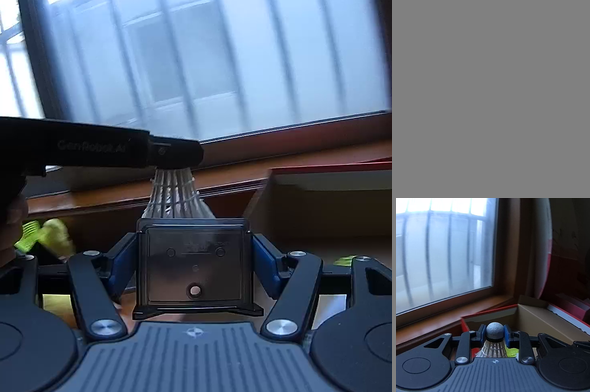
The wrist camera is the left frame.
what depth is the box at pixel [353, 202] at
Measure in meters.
0.376 m
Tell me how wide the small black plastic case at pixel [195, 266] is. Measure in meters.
0.045 m
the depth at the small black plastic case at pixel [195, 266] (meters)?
0.112 m
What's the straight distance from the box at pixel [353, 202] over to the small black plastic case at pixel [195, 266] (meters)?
0.345 m
